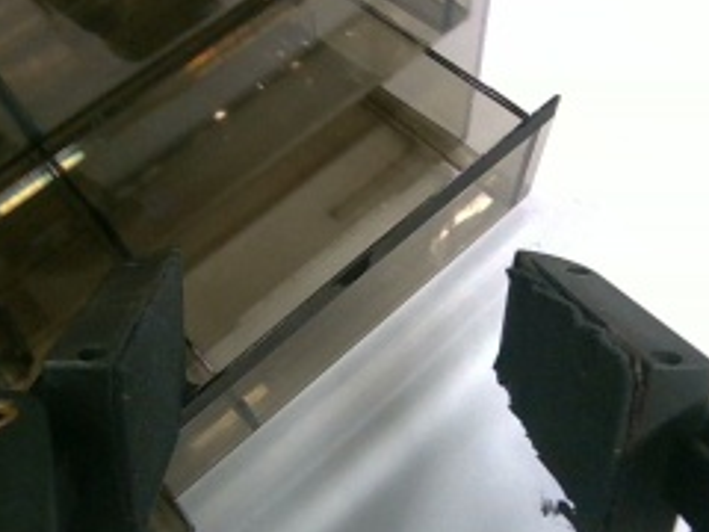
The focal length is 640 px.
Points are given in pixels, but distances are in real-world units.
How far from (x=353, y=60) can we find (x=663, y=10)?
118 mm

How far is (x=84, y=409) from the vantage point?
6.5 centimetres

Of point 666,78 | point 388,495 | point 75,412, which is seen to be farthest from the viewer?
point 666,78

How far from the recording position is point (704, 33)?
0.172m

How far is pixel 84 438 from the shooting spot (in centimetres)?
6.5

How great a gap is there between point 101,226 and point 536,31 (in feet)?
0.446

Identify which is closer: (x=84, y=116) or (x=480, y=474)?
(x=84, y=116)

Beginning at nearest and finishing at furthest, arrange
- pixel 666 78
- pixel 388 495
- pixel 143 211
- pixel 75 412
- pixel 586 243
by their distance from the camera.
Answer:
pixel 75 412, pixel 143 211, pixel 388 495, pixel 586 243, pixel 666 78

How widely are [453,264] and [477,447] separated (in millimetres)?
38

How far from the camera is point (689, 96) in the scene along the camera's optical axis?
0.163 meters

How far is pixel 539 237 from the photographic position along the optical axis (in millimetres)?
146

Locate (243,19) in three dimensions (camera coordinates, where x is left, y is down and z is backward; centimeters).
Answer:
(1.5, -3.3, -8.6)

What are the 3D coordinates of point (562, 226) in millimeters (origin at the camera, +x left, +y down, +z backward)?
(-46, -9, -148)

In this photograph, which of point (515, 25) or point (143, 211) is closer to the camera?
point (143, 211)

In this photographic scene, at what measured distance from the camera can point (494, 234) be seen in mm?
144

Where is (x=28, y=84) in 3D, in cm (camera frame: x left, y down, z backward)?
(3.7, -2.0, -6.8)

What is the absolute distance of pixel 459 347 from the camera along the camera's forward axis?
13.6cm

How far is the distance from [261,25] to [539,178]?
3.41 inches

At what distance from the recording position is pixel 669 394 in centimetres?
6.9

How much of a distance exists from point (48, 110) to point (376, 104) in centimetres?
9.7

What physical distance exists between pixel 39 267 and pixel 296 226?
0.225 ft

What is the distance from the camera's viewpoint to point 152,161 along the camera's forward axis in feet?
0.294

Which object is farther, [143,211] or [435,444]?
[435,444]
